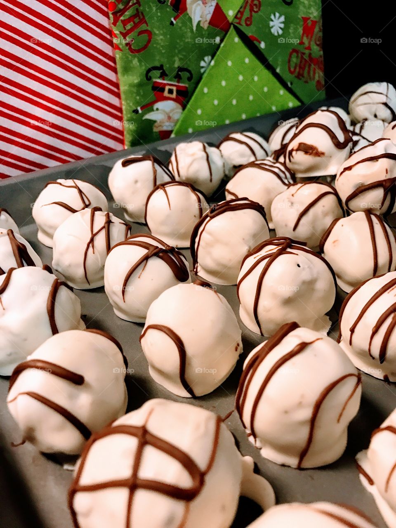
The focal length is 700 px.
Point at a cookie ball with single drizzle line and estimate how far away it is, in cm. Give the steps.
Pixel: (298, 397)
Edge pixels: (295, 322), (301, 467)
Apparent size = sqrt((301 - 295)**2 + (467 - 322)**2) = 145 px
Real size ~ 3.8 cm
Depth = focal length * real size / apparent size = 700 * 3.8 / 145 = 18.3 cm
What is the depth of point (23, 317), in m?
0.208
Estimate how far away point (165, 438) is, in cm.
16.5
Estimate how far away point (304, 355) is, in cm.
18.4
